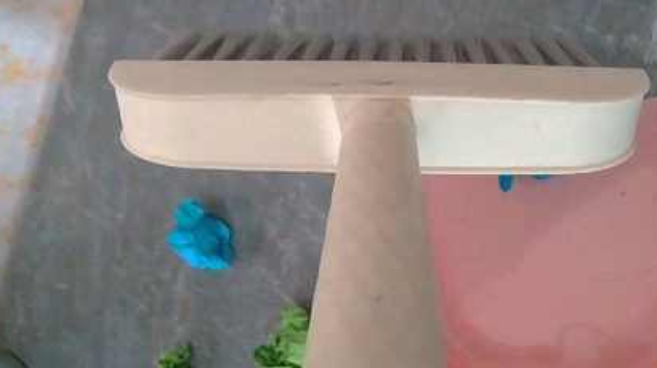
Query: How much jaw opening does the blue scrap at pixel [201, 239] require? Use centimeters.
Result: 5.1 centimeters wide.
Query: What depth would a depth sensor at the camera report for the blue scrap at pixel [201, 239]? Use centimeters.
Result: It's 44.1 centimeters away.
